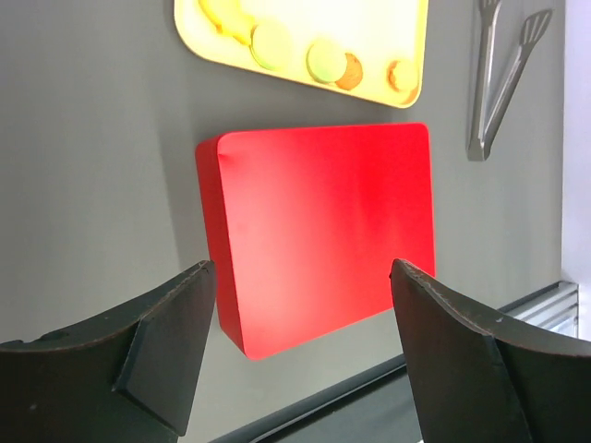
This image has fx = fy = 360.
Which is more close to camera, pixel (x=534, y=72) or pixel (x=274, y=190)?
pixel (x=274, y=190)
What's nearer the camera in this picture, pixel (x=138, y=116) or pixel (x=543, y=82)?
pixel (x=138, y=116)
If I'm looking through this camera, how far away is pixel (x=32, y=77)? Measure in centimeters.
27.6 centimetres
